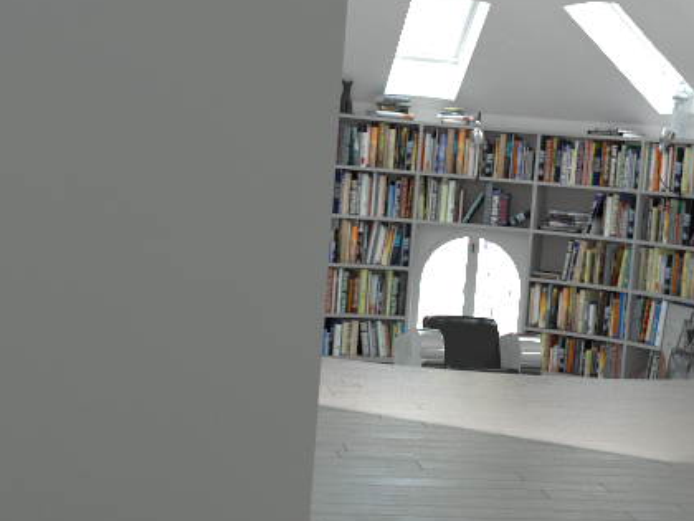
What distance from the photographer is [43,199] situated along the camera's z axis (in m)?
3.22

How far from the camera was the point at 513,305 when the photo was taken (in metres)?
37.0

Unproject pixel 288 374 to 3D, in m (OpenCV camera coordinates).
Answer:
(-0.13, 0.26, 3.31)

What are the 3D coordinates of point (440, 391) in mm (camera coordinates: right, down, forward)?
(422, 589, 6585)

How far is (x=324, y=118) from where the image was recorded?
328 cm

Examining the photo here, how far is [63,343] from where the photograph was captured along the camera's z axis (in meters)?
3.24

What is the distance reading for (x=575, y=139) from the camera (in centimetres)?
1161

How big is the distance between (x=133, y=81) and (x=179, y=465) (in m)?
0.84

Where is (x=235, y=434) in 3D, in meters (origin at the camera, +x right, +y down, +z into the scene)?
(-0.25, 0.39, 3.30)

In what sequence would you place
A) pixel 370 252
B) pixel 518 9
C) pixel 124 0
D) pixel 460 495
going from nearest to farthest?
1. pixel 124 0
2. pixel 460 495
3. pixel 518 9
4. pixel 370 252

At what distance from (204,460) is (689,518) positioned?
5.73 ft

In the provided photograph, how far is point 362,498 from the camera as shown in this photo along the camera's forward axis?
172 inches

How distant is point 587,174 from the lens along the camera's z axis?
11272mm

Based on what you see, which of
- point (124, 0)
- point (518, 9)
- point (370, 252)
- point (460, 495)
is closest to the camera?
point (124, 0)

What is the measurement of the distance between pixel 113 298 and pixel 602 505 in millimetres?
1896

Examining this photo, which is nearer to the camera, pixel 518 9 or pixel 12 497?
pixel 12 497

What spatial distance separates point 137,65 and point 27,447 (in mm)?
858

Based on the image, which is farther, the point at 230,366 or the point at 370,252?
the point at 370,252

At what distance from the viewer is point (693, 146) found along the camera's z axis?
10476mm

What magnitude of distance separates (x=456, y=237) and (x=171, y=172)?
29.2ft

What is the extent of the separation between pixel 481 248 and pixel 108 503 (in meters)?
33.6

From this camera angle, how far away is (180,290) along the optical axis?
3.26 m

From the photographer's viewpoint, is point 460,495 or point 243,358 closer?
point 243,358
